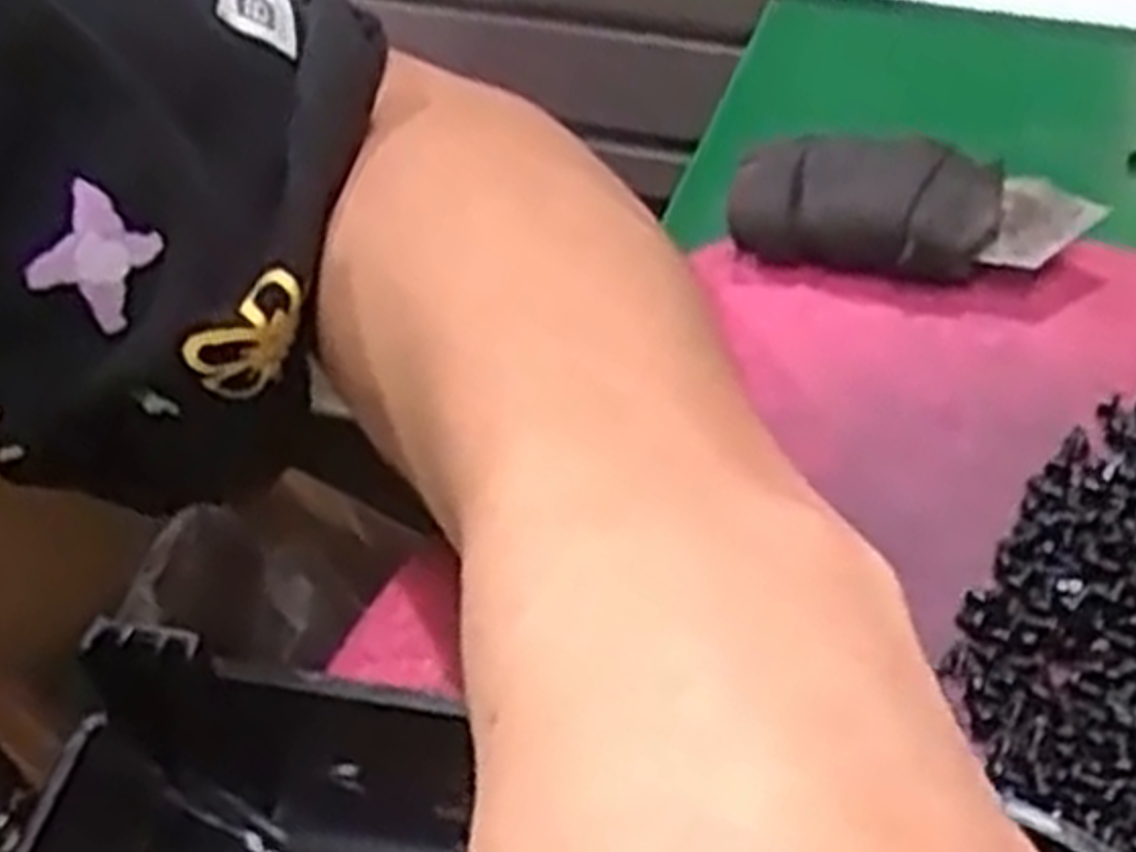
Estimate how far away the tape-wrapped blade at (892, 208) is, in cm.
33.2
